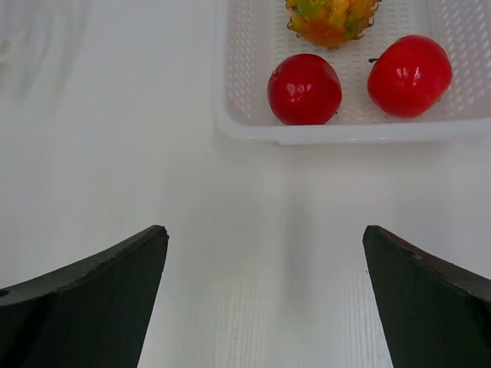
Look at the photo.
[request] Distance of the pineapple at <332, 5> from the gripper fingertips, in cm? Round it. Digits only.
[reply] 28
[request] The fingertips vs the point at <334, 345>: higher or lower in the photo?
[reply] higher
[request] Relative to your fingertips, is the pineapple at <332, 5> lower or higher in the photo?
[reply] higher
